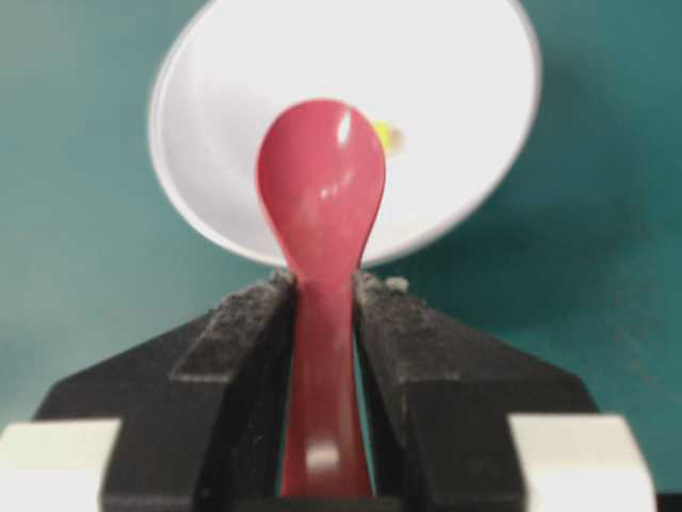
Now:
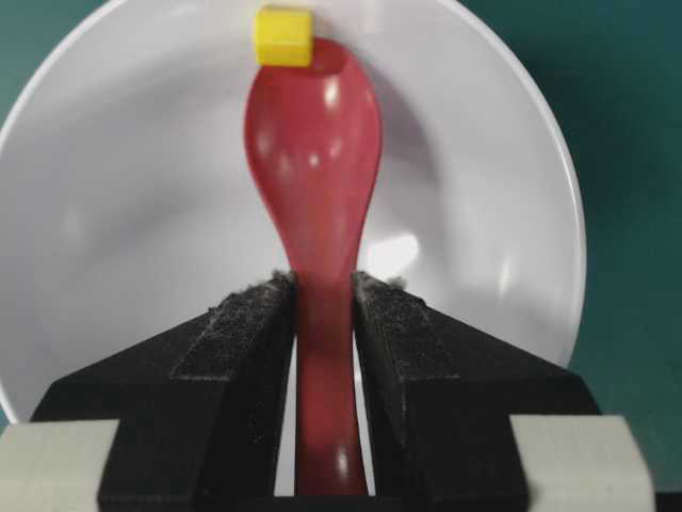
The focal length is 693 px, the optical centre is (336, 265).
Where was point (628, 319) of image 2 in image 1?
[591, 186]
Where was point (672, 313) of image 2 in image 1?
[623, 179]
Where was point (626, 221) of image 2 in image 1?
[583, 125]
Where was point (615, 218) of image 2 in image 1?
[575, 123]
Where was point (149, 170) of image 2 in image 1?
[257, 81]
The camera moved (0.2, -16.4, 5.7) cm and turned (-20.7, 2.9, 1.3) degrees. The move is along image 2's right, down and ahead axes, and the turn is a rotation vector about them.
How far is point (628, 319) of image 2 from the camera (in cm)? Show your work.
Match in image 1: (591, 186)
Lens distortion: small
With the camera's turn undone = (591, 186) rotated by (20.7, -2.9, -1.3) degrees = (574, -93)
Disparity in y = -93 − 319 = -412 px
Pixels from centre = -93 − 265 = -358 px
Depth = (focal length × move down − pixels from centre × move ahead) ÷ disparity = (693 × (-16.4) − (-358) × 5.7) ÷ (-412) = (-11365.2 − (-2040.6)) ÷ (-412) = -9324.6 ÷ (-412) = 22.6 cm
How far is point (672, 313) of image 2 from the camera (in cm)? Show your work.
Match in image 1: (623, 179)
Lens distortion: small
With the camera's turn undone = (623, 179) rotated by (20.7, -2.9, -1.3) degrees = (609, -102)
Disparity in y = -102 − 313 = -415 px
Pixels from centre = -102 − 265 = -367 px
Depth = (focal length × move down − pixels from centre × move ahead) ÷ disparity = (693 × (-16.4) − (-367) × 5.7) ÷ (-415) = (-11365.2 − (-2091.9)) ÷ (-415) = -9273.3 ÷ (-415) = 22.3 cm
